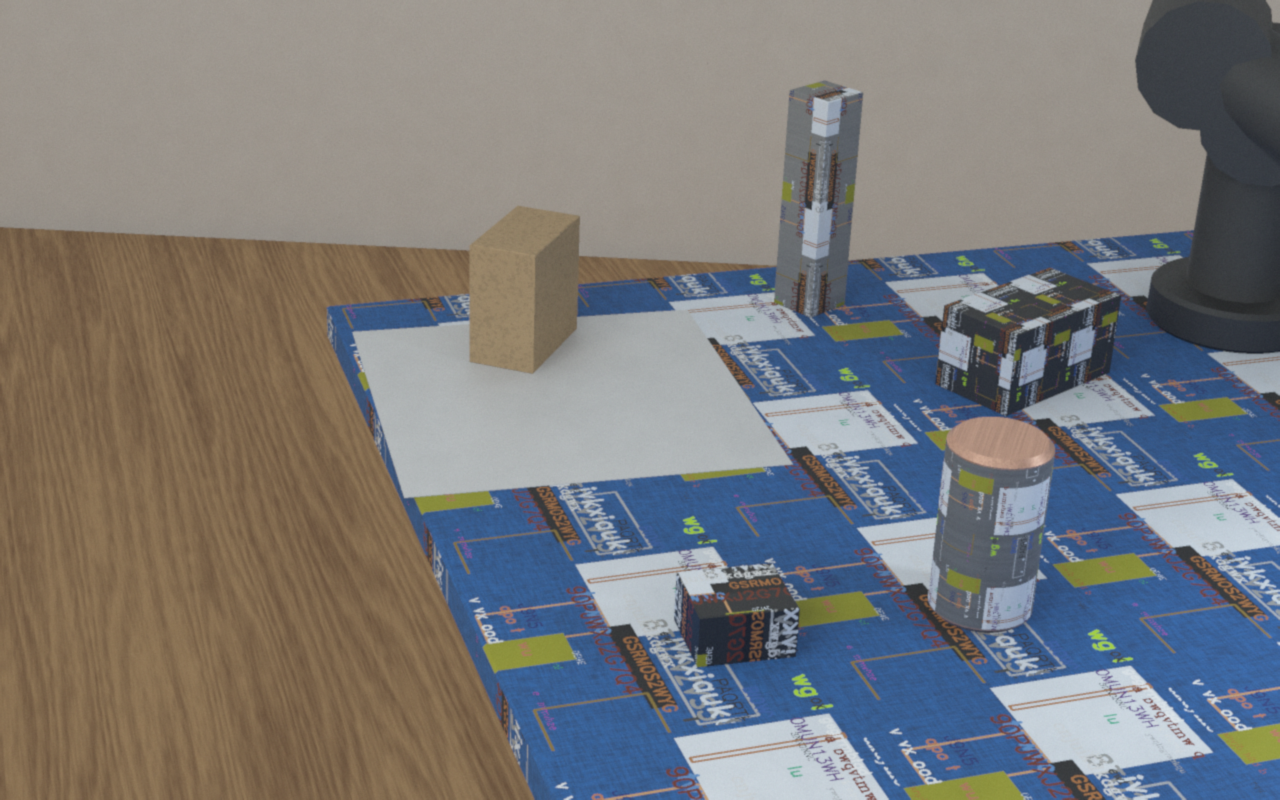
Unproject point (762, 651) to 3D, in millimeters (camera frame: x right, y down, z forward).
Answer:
(74, 152, 1236)

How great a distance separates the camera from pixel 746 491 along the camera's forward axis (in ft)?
4.703

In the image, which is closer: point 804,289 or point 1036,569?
point 1036,569

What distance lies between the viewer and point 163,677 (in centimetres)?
263.6

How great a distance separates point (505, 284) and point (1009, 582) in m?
0.494

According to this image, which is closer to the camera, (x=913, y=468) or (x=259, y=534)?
(x=913, y=468)

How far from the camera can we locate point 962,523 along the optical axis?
124.9 centimetres

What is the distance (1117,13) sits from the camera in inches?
147.77

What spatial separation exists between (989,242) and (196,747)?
2032mm

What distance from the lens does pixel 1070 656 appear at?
1257 millimetres

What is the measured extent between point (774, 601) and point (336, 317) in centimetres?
58.3

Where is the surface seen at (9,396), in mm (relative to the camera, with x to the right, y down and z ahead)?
(-1032, -6, 3349)

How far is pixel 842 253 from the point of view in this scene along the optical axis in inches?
67.44

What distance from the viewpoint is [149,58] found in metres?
3.857

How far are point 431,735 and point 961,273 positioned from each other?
1053 millimetres

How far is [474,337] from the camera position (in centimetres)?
159.6

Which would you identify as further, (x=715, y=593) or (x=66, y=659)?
(x=66, y=659)
